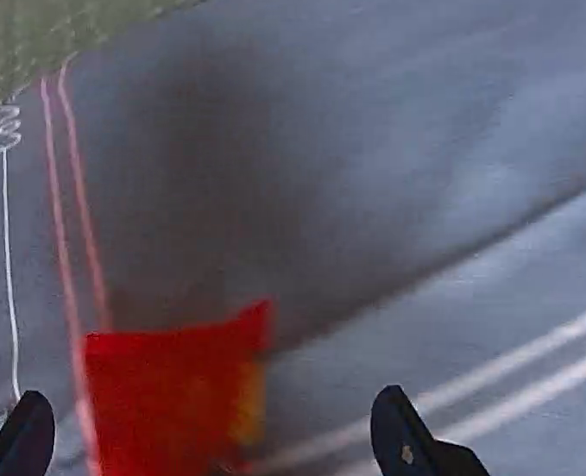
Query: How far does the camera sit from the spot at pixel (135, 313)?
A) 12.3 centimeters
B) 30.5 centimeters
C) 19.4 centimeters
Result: C) 19.4 centimeters
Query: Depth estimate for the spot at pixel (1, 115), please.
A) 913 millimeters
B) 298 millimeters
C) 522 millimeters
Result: B) 298 millimeters
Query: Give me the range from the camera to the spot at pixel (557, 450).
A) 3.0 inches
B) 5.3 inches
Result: B) 5.3 inches
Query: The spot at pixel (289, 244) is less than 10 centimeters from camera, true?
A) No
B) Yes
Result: A) No
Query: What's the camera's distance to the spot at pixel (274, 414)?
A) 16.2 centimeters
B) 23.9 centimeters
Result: A) 16.2 centimeters
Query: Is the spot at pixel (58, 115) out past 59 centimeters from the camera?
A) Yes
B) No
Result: B) No
